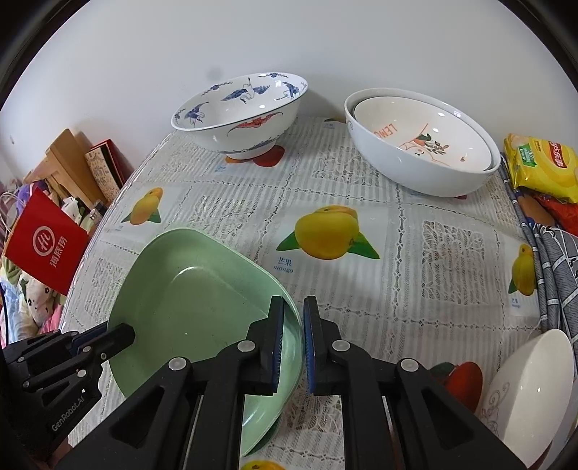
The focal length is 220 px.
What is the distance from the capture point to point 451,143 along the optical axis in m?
0.23

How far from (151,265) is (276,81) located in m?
0.30

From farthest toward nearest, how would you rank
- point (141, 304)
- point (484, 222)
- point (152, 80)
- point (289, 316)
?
point (152, 80) > point (484, 222) > point (141, 304) > point (289, 316)

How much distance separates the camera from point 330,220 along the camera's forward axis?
0.653 ft

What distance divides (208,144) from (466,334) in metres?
0.32

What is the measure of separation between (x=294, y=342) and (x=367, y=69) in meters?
0.36

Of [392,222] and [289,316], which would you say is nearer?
[289,316]

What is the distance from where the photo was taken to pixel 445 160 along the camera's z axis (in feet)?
0.73

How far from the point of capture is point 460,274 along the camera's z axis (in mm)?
164

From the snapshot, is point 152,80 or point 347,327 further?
point 152,80

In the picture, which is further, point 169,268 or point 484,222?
point 484,222

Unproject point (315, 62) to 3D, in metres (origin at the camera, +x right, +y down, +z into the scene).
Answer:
(0.032, -0.278, 0.249)

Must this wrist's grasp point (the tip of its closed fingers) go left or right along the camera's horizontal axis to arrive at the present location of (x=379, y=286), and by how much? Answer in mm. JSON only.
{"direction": "right", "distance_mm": 68}

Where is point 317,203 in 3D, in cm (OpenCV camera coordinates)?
(2.4, -4.3, 22.0)

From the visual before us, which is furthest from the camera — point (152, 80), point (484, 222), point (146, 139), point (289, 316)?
point (146, 139)

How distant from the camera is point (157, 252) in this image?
5.71 inches

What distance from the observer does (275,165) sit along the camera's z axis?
261 mm

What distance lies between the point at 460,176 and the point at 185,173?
0.33m

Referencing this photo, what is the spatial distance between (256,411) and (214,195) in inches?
8.78

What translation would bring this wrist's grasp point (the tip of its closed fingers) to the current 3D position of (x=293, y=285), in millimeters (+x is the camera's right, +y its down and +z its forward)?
(-1, -5, 50)

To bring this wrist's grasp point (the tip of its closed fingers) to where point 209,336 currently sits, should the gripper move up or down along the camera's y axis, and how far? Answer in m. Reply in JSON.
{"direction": "down", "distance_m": 0.026}

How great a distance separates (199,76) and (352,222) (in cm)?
37.4

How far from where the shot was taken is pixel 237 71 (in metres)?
0.28

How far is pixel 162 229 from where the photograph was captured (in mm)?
229

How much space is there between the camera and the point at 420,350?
0.455 ft

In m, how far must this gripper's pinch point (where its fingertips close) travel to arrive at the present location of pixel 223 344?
0.06

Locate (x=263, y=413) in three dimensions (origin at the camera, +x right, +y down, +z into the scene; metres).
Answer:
(-0.019, 0.103, 0.109)
